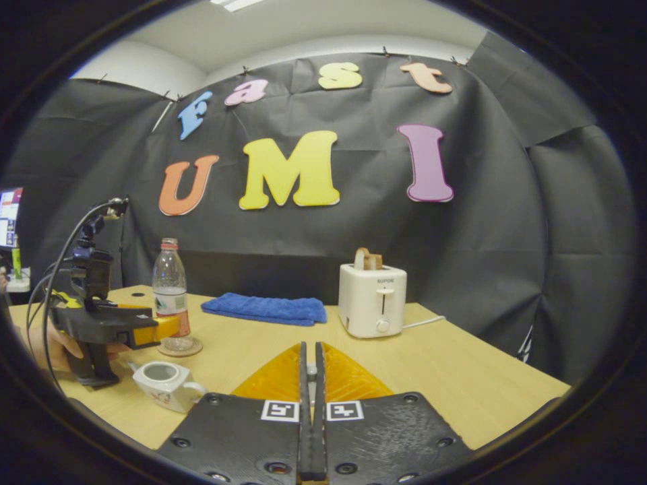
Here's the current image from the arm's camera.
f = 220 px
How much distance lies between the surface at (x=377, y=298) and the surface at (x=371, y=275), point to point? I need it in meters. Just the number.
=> 0.05
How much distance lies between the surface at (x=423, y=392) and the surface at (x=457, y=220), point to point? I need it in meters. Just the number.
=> 0.55
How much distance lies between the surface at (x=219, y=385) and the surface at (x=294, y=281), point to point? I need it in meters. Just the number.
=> 0.48
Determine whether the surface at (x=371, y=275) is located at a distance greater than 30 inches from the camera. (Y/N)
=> N.
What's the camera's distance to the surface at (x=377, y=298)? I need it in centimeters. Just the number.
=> 41
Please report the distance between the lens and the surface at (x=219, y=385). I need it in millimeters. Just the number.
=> 214
